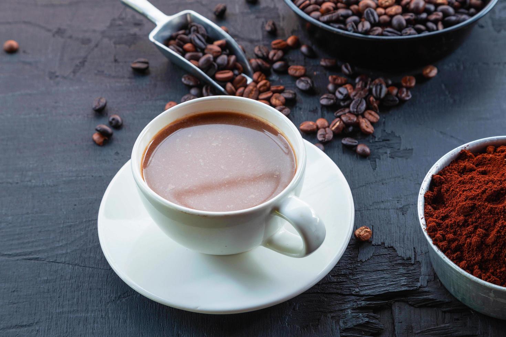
the cup handle seen at (x=301, y=226) measured width (centimeters)	3
the white saucer width, estimated (centimeters)	14
the white saucer seen at (x=221, y=273) / the white coffee cup seen at (x=240, y=220) distance (centimeters)	5
the white coffee cup span across (centimeters)	9
